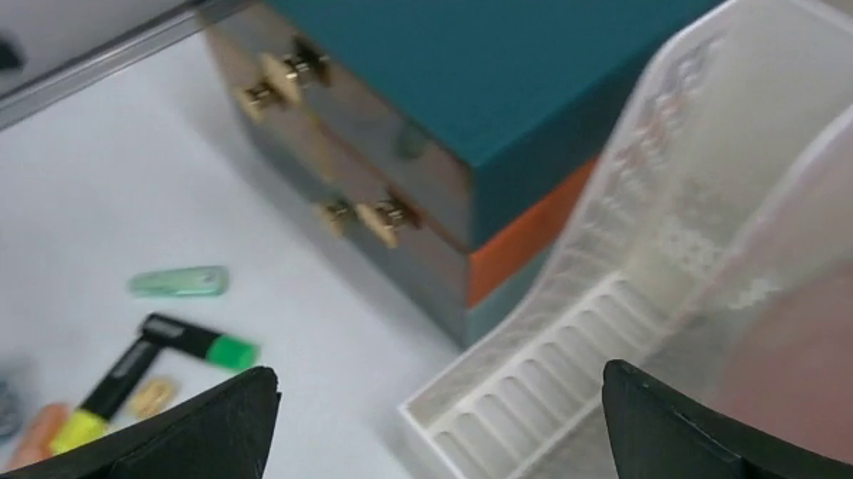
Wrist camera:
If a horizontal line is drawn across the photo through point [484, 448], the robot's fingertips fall above it.
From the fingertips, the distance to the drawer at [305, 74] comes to 27.7 cm.
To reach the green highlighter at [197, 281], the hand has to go left.
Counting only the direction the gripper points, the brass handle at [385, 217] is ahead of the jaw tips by 21.4 cm.
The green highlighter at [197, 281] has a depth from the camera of 49.6 cm.
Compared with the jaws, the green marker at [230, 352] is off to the left.
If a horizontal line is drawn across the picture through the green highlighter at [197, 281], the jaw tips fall below it.
